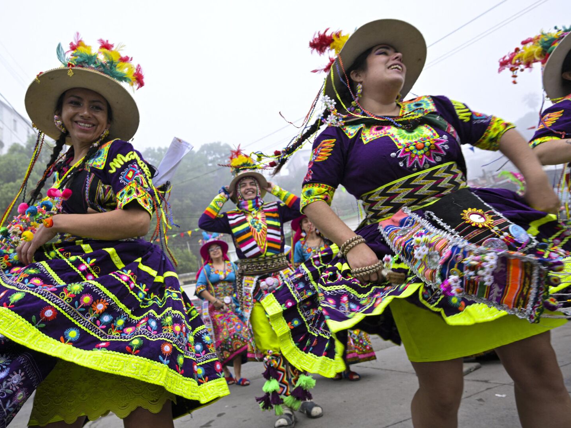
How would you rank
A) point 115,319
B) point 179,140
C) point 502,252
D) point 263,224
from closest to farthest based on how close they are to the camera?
1. point 502,252
2. point 115,319
3. point 179,140
4. point 263,224

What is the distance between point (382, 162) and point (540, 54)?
183 centimetres

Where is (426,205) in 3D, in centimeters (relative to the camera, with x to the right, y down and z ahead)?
(56, -3, 174)

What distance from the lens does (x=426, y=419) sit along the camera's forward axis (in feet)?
5.82

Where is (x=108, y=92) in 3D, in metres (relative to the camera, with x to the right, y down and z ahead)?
(-0.93, -0.64, 2.34)

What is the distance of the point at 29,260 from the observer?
1860 mm

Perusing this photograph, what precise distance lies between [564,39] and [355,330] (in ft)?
7.04

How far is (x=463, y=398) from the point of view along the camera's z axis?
9.85 feet

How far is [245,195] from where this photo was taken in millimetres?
4691

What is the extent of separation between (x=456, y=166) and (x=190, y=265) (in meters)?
38.9

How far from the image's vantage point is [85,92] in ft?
7.73

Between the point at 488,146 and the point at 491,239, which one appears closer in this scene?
the point at 491,239

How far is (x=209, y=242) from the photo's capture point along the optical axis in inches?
247

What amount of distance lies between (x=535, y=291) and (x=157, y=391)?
1.47 m

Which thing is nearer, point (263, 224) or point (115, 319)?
point (115, 319)

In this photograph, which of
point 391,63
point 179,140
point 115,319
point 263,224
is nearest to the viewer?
point 115,319

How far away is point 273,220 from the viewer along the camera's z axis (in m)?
4.50

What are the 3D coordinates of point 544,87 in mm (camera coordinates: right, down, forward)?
(1671, -816, 2789)

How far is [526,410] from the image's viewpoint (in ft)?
5.34

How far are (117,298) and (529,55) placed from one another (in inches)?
115

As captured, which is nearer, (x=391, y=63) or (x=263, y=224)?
(x=391, y=63)

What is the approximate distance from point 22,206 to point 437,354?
1.87m

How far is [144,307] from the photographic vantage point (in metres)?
1.85
